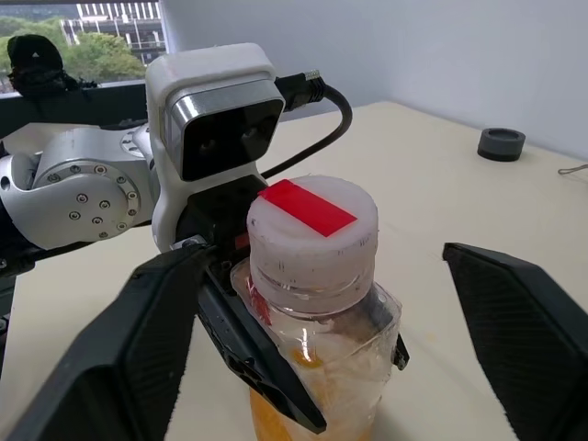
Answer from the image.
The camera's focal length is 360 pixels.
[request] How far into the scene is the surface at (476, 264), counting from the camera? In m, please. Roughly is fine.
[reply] ~0.09 meters
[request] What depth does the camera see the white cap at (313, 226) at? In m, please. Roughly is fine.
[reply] ~0.10 meters
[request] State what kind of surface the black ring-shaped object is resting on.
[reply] It is resting on a pale cream tabletop.
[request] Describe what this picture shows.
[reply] A white and black robot arm with a camera on it grips a clear container with orange contents and a white lid, while the dark fingers of another gripper frame the view.
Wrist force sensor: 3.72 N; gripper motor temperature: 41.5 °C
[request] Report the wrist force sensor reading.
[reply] The wrist force sensor reads 3.72 N.
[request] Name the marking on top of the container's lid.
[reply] A red strip
